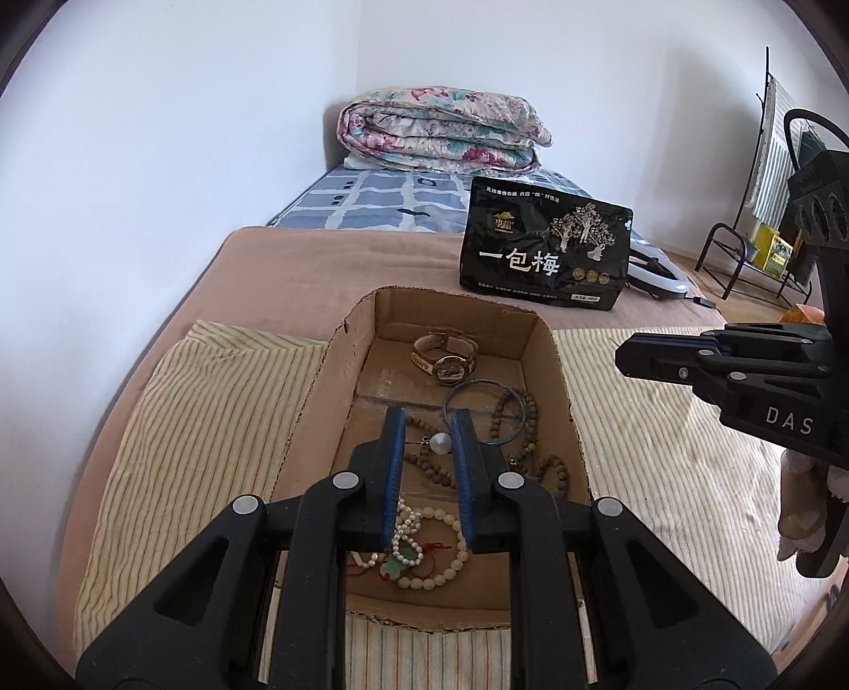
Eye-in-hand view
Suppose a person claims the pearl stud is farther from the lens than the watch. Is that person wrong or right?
wrong
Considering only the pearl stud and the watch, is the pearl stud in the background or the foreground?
the foreground
